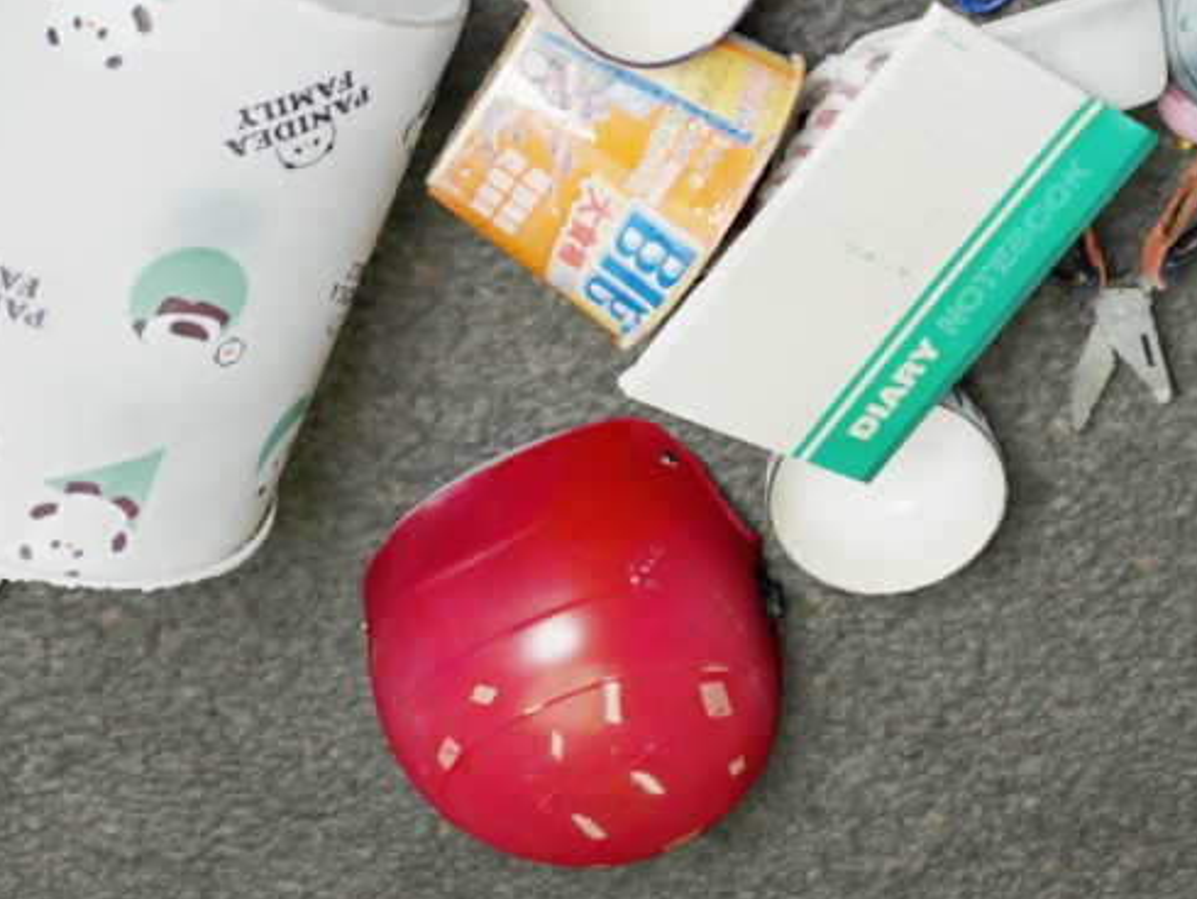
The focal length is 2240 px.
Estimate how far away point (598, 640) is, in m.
1.028
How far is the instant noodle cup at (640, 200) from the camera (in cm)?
96.7
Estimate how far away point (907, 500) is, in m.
1.064
